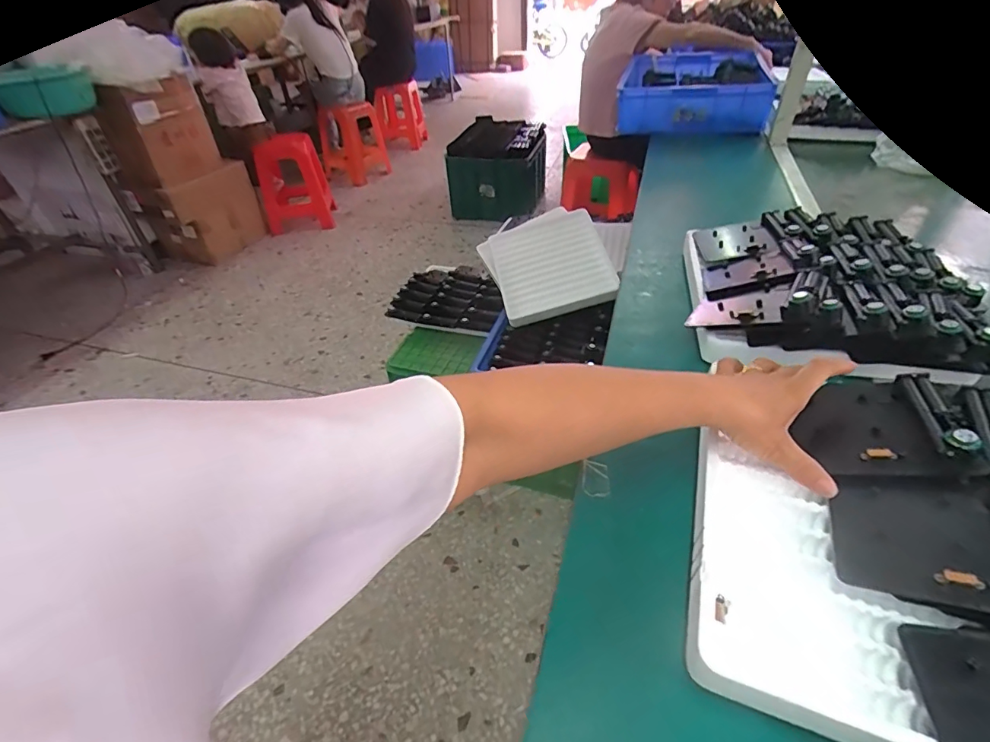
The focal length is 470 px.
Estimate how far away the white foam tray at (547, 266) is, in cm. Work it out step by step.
Endpoints: (498, 289), (604, 246)
Real span ~ 29.5 cm
Span in the image = sqrt((604 - 498)**2 + (289 - 246)**2) = 114 px
Depth = focal length * real span / span in the image = 470 * 29.5 / 114 = 121.6 cm
